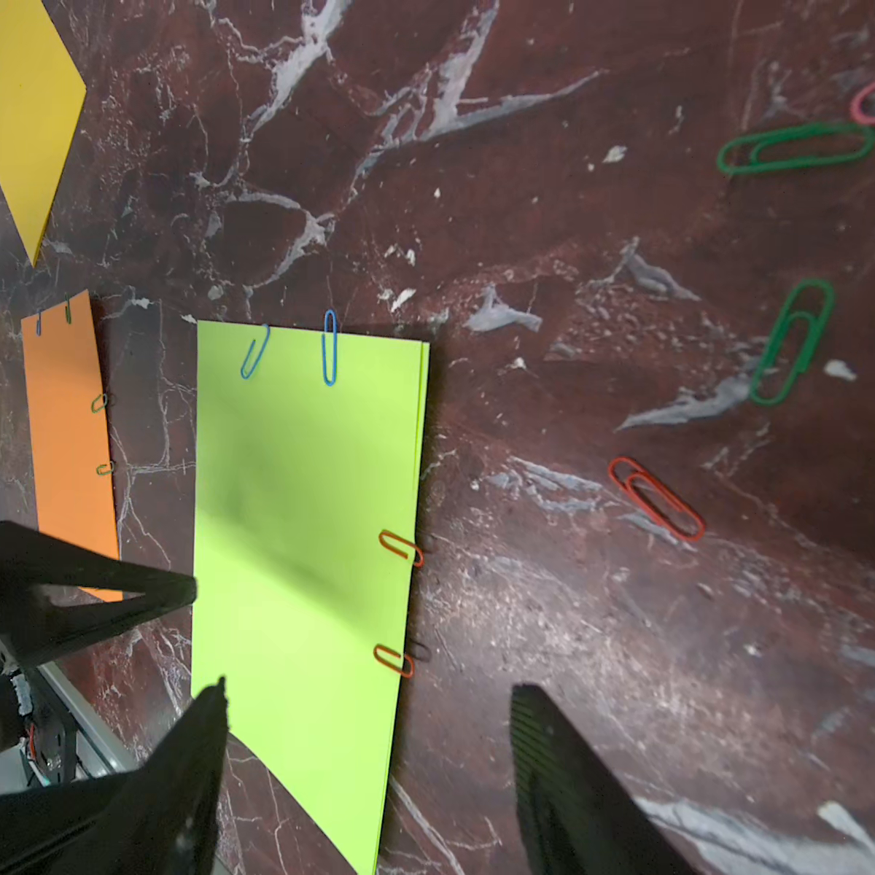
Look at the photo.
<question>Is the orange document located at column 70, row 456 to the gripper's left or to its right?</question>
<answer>I'm going with left.</answer>
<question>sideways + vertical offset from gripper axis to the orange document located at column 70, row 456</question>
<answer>Move the gripper 235 millimeters to the left and 101 millimeters down.</answer>
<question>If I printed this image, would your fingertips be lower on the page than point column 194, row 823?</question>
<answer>No.</answer>
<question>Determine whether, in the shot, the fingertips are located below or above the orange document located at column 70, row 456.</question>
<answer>The fingertips appear below the orange document located at column 70, row 456 in the shot.</answer>
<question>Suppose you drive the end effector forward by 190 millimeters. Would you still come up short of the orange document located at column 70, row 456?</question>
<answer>yes</answer>
